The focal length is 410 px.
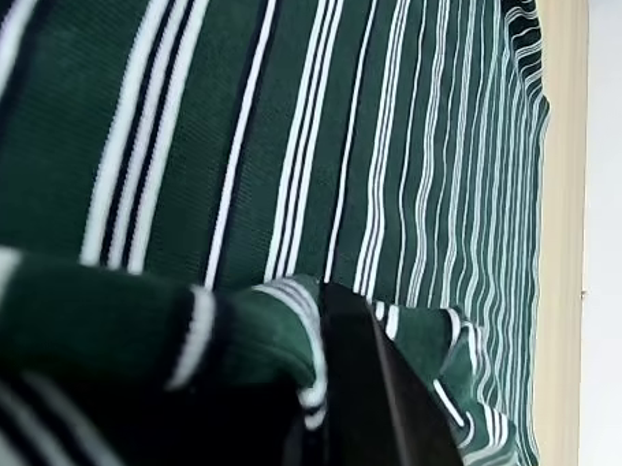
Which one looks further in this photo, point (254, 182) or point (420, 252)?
point (420, 252)

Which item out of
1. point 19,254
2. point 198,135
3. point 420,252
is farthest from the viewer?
point 420,252

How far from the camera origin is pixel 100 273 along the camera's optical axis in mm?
70

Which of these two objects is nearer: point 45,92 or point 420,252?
point 45,92

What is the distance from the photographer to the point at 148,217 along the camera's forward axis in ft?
0.280

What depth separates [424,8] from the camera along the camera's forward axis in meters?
0.191

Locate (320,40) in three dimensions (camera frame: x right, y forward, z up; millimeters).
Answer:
(3, 128, 58)

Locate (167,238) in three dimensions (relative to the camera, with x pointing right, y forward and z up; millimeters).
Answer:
(-30, 88, -1)

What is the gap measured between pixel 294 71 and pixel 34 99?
0.214 feet

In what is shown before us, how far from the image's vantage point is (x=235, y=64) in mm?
102

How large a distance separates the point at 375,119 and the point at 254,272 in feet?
0.259

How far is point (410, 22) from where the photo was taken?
0.584ft

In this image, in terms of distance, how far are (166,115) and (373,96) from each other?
3.37 inches

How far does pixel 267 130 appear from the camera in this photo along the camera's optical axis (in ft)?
0.357

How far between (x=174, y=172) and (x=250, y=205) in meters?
0.021

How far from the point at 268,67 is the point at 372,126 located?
5.1 centimetres

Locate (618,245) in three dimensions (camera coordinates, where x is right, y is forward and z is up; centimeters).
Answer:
(49.2, 65.7, -2.0)

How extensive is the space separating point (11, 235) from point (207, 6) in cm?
6.5

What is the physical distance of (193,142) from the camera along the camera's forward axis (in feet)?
0.304

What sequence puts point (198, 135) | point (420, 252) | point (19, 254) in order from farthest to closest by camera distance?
point (420, 252) > point (198, 135) > point (19, 254)

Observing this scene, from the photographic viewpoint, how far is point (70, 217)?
76mm

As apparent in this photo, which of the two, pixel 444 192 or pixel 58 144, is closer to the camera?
pixel 58 144

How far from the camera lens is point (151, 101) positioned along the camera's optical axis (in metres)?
0.086
